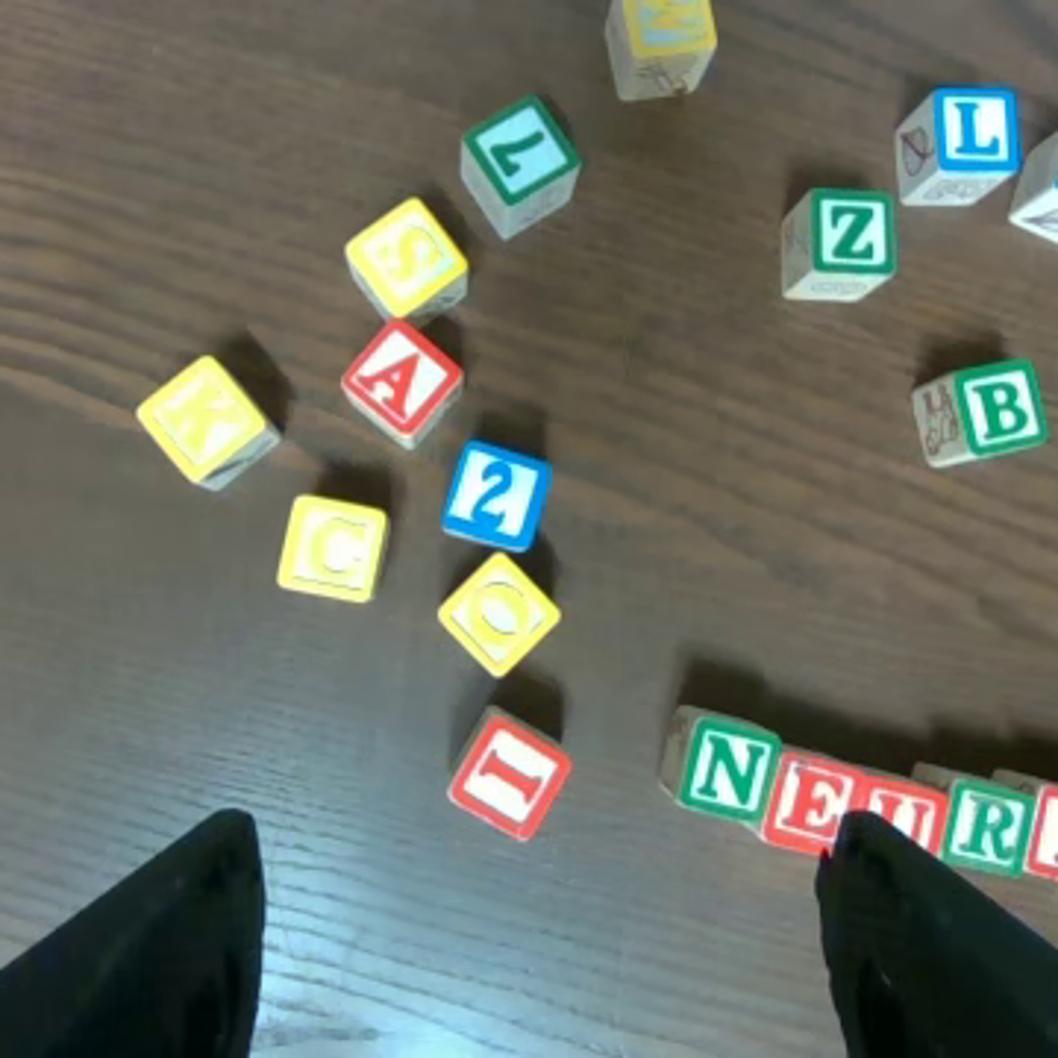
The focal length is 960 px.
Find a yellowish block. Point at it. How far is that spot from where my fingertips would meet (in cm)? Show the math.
Where the fingertips would meet: pixel (526, 868), depth ≈ 9.5 cm
Yellowish block: pixel (407, 263), depth ≈ 31.1 cm
Forward = object depth − fingertip depth = 31.1 − 9.5 = 21.6 cm
Right of the fingertips ≈ -4.1 cm
Down from the fingertips ≈ -12.1 cm
Straight-line distance = √(forward² + right² + down²) = √(21.6² + (-4.1)² + (-12.1)²) = 25.1 cm
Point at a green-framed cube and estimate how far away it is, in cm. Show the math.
Location: (518, 166)
Opposite edges: (489, 121), (551, 214)
Size in the image = √((551 − 489)² + (214 − 121)²) = 112 px
Actual size ≈ 3.7 cm
Distance from the camera = focal length × actual size ÷ size in the image = 960 × 3.7 ÷ 112 = 31.7 cm
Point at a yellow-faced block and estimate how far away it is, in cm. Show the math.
Location: (501, 615)
Opposite edges: (465, 648), (530, 583)
Size in the image = √((530 − 465)² + (648 − 583)²) = 92 px
Actual size ≈ 2.9 cm
Distance from the camera = focal length × actual size ÷ size in the image = 960 × 2.9 ÷ 92 = 30.3 cm
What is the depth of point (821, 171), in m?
0.36
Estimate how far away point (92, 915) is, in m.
0.07
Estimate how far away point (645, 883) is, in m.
0.34
